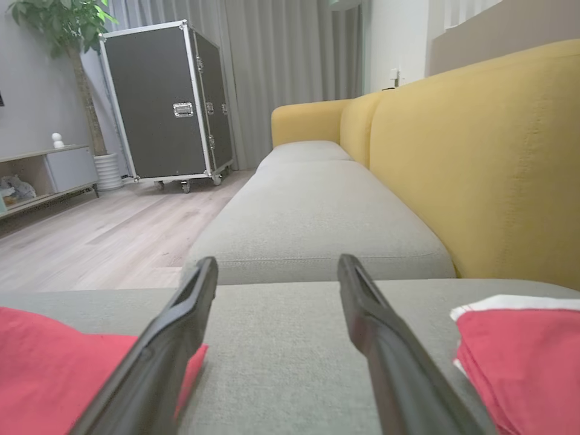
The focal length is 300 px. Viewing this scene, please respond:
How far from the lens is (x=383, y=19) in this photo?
2395 millimetres

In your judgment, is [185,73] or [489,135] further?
[185,73]

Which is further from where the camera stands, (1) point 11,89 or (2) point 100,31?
(2) point 100,31

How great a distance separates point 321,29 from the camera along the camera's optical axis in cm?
323.5

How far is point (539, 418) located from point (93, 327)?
404 millimetres

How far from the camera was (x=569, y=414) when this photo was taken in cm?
16.4

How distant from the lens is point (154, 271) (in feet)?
4.16

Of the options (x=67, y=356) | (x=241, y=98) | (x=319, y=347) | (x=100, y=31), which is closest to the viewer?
(x=67, y=356)

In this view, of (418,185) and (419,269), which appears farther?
(418,185)

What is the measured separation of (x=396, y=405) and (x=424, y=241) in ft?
1.95

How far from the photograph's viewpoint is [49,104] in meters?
2.66

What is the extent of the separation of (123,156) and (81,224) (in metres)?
1.93

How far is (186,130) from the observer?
2480 mm

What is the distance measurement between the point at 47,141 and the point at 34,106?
0.31 m

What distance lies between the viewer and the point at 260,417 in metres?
0.21

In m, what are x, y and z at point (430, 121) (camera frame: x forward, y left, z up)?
(0.774, -0.347, 0.238)

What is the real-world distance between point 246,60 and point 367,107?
2.28 metres

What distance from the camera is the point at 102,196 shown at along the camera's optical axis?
9.308 ft

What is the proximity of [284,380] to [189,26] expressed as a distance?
268.8 centimetres

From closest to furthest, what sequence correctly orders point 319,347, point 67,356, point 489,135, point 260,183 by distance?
point 67,356 → point 319,347 → point 489,135 → point 260,183

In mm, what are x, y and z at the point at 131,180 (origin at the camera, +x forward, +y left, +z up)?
(3438, 1868, 432)

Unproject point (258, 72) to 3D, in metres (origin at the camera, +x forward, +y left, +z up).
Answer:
(3.378, 0.354, 1.587)

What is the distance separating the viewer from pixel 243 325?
31.5 cm
